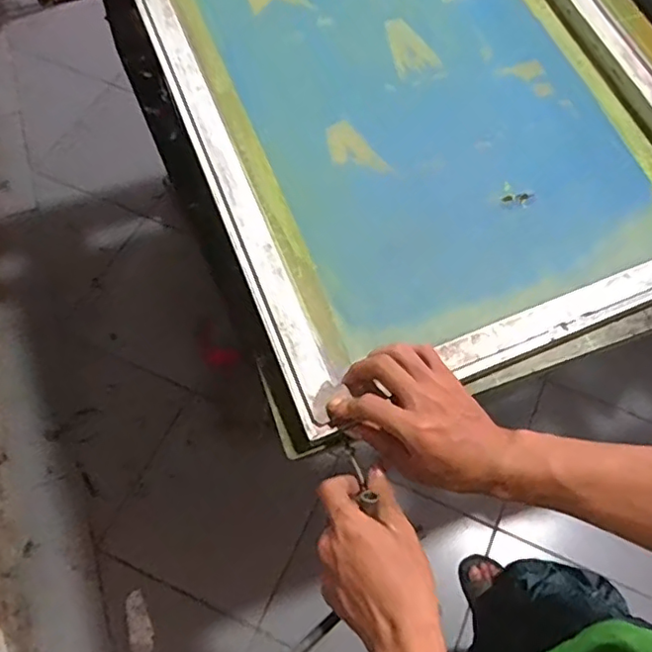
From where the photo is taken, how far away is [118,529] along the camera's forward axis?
1493 mm

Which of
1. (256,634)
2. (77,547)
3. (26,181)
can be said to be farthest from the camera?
(26,181)

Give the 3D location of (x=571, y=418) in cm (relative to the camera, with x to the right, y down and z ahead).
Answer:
(65.0, 24.3, 151.3)

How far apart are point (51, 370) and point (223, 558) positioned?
74.7 cm

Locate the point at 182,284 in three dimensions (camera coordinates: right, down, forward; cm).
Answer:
(-41.7, -12.4, 182.4)

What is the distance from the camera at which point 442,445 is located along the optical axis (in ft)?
1.488

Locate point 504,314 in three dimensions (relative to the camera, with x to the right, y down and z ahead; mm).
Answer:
(173, -12, 560)

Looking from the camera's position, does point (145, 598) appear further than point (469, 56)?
Yes

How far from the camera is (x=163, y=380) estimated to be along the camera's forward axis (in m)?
1.694

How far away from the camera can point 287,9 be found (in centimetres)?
75.5

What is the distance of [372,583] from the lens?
42.5 cm

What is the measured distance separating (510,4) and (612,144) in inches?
9.96

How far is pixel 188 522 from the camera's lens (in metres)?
1.491

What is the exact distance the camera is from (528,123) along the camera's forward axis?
0.663m

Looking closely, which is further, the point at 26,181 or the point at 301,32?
the point at 26,181

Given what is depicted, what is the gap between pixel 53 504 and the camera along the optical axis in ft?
4.949

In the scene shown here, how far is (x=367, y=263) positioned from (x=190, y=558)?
3.563ft

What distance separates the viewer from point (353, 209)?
63.5 centimetres

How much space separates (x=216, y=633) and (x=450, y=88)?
1222 mm

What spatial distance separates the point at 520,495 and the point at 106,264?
5.593 feet

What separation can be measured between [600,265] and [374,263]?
0.778ft

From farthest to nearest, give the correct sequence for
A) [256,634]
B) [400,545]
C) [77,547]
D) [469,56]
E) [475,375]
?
[77,547] > [256,634] > [469,56] > [475,375] > [400,545]

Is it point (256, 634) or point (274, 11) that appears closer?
point (274, 11)
